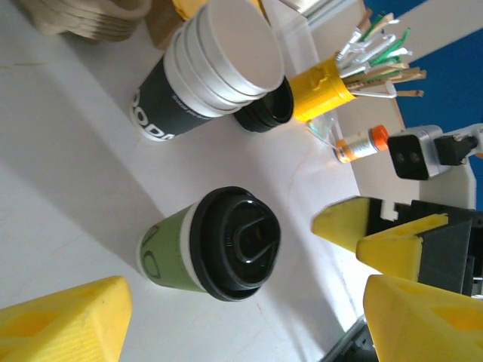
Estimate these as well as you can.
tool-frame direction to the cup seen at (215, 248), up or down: down
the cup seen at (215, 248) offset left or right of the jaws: 0.02 m to the left
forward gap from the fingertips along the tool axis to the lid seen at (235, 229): 0.11 m
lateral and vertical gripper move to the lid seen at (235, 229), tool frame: 0.01 m to the left, 0.05 m down
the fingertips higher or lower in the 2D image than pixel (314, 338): higher
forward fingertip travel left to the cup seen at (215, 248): 0.09 m
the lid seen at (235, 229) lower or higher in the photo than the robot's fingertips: higher
